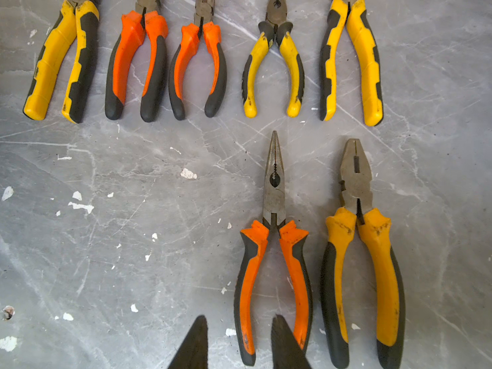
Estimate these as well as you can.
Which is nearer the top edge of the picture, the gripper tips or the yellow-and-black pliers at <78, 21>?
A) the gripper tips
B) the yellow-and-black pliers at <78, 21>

B

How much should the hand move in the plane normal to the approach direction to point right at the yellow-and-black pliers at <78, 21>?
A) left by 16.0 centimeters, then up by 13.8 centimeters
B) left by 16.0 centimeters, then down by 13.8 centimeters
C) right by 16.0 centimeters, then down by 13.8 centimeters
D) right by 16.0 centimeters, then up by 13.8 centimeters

A

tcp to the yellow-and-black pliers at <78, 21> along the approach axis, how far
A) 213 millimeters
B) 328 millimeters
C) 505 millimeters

A

